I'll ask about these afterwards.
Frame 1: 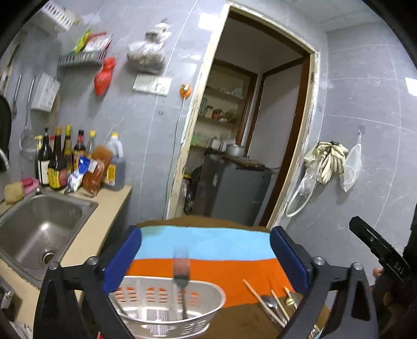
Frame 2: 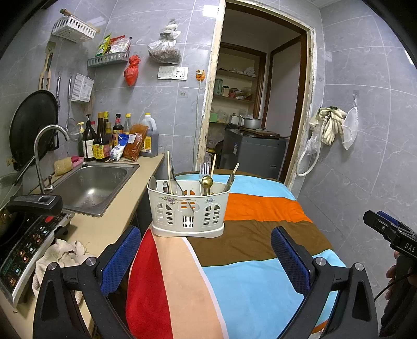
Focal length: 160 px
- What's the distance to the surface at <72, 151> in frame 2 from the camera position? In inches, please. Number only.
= 26.2
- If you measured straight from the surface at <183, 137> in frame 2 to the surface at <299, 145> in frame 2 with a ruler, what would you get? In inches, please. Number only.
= 32.8
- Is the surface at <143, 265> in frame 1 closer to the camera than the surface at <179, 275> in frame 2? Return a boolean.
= False
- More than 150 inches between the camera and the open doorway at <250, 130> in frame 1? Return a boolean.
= False
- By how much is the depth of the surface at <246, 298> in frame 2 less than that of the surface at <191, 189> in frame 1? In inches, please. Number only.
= 65.5
